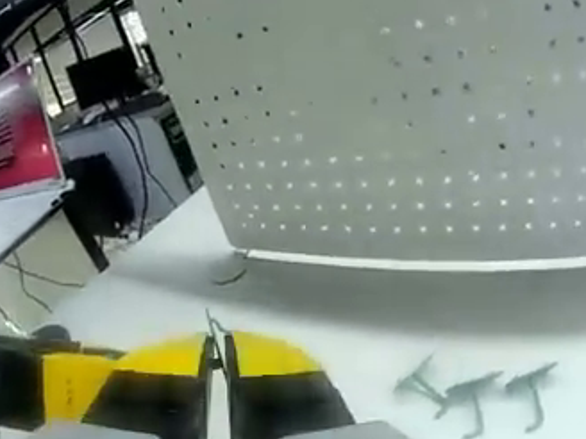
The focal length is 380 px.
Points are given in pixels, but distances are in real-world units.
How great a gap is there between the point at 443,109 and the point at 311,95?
11.4cm

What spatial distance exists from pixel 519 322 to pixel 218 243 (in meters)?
0.39

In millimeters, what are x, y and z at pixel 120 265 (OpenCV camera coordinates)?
(-261, 77, 538)

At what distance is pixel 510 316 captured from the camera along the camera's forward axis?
11.20 inches

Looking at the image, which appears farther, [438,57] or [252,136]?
[252,136]

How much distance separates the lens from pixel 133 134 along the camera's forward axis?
2177 millimetres

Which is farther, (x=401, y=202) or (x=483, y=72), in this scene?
(x=401, y=202)

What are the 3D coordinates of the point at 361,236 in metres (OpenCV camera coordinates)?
(0.071, 0.018, 0.383)

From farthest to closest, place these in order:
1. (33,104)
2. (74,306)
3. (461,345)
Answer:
(33,104)
(74,306)
(461,345)

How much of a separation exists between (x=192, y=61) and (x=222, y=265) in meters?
0.26

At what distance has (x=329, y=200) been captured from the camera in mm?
374

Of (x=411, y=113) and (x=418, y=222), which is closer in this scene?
(x=411, y=113)

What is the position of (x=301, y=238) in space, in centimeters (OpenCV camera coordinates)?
(0.9, 2.1, 42.1)

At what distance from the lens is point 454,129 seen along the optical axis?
10.98 inches

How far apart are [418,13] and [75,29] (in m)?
5.33

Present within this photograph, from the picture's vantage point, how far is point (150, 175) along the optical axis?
2.31m

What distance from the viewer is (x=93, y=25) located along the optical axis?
12.823 ft

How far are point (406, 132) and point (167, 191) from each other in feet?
7.36

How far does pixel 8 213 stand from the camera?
56.0 cm

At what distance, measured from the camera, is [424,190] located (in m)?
0.32

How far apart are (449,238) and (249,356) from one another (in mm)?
293

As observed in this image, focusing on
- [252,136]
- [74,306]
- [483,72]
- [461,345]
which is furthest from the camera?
[74,306]

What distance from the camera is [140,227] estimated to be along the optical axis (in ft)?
7.96
